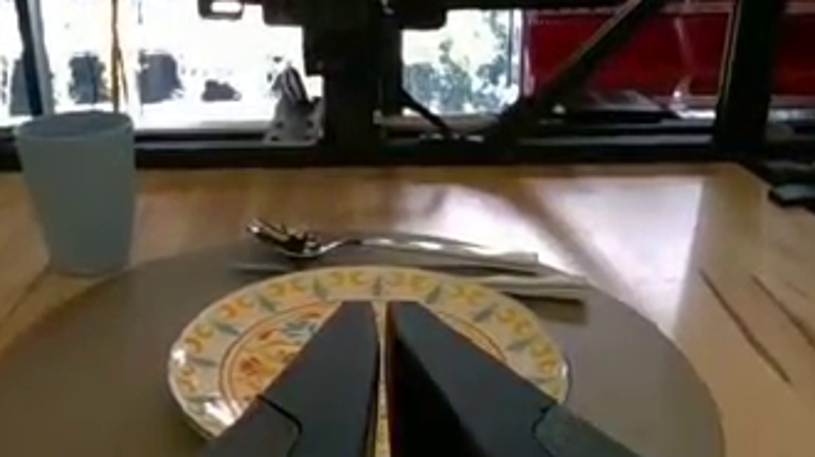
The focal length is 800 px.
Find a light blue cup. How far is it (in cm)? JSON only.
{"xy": [80, 144], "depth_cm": 52.9}
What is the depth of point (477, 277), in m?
0.54
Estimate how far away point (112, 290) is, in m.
0.54
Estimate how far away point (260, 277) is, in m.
0.55
